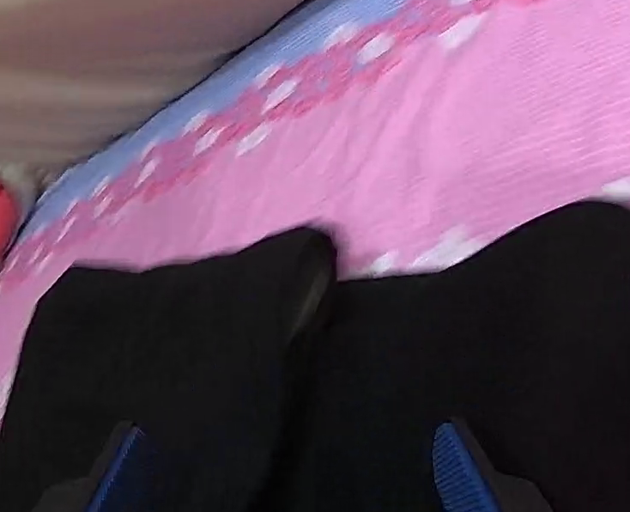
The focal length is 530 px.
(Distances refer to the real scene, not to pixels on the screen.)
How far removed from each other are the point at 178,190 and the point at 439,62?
27.2 centimetres

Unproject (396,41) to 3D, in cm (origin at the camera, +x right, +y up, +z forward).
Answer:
(6.5, 16.9, 39.2)

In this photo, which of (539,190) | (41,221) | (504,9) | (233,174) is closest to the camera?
(539,190)

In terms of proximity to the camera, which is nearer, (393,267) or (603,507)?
(603,507)

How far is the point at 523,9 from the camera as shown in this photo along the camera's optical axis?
12.32 inches

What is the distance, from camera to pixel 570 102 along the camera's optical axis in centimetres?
25.0

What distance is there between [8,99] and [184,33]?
0.970 feet

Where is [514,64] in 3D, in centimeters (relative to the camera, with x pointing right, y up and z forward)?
(12.1, 11.8, 29.3)

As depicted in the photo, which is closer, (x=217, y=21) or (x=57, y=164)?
(x=217, y=21)

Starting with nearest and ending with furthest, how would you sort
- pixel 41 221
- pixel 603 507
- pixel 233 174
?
pixel 603 507
pixel 233 174
pixel 41 221

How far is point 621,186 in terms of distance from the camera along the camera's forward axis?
200 mm

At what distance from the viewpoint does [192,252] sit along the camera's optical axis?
1.327 feet

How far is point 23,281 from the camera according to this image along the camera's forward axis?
0.67 metres

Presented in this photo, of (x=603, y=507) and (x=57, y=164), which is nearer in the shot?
(x=603, y=507)

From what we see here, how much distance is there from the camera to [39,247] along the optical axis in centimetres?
70.5

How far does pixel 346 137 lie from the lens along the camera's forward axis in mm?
363

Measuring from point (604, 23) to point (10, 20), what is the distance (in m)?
0.56

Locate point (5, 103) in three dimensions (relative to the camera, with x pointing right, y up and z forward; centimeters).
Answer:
(-42.7, 22.2, 63.2)

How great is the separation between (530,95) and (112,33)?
1.460ft

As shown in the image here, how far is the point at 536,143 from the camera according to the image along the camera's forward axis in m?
0.25

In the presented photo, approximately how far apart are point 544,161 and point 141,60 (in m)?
0.48

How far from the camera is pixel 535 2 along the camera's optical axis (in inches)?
12.16

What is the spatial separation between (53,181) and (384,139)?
73.3 centimetres
